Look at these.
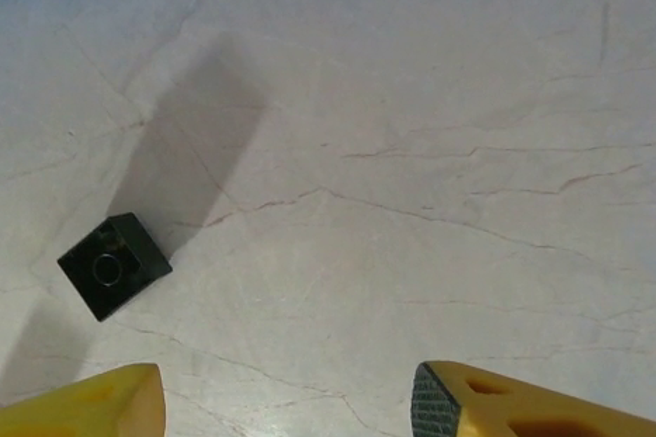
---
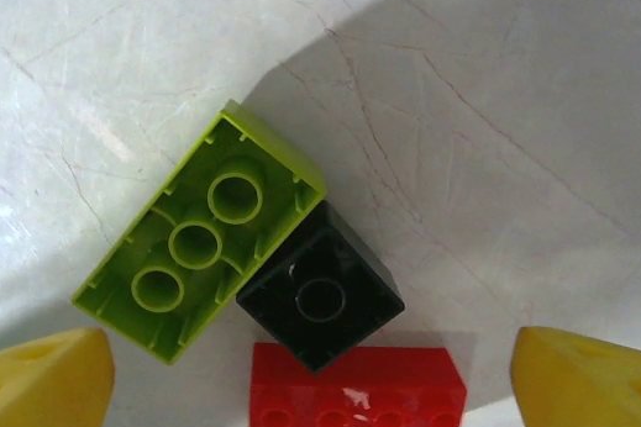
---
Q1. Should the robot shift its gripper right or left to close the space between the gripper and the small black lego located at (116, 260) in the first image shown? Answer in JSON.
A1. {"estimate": "left"}

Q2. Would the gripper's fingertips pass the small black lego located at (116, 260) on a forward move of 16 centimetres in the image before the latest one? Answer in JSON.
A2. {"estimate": true}

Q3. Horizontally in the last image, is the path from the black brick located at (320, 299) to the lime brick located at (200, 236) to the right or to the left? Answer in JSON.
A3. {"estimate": "left"}

